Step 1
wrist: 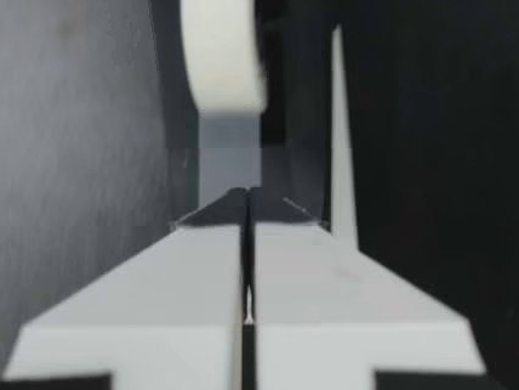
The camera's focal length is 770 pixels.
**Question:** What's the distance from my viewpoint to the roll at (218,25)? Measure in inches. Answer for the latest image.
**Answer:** 8.6 inches.

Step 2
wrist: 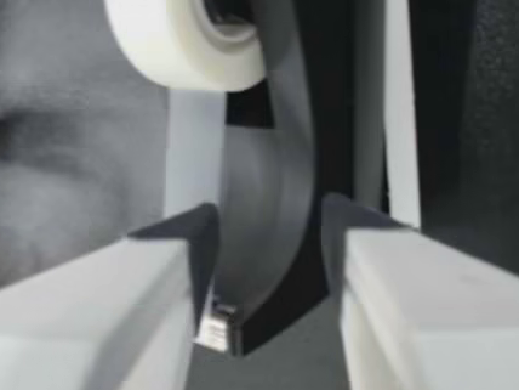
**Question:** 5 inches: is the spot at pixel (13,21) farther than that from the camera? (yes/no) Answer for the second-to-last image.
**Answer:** Yes.

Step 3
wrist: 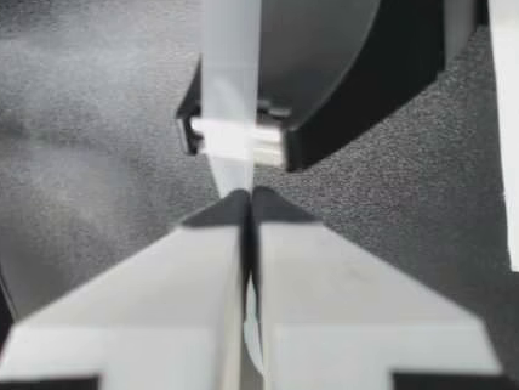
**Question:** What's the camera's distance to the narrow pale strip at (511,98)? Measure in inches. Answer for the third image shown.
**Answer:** 7.4 inches.

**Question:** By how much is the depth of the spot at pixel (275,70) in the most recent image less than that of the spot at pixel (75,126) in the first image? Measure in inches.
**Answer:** 5.2 inches.

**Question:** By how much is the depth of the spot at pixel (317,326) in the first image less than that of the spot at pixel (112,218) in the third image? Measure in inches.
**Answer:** 10.4 inches.

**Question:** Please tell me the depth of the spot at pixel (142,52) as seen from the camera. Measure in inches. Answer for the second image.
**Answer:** 7.3 inches.

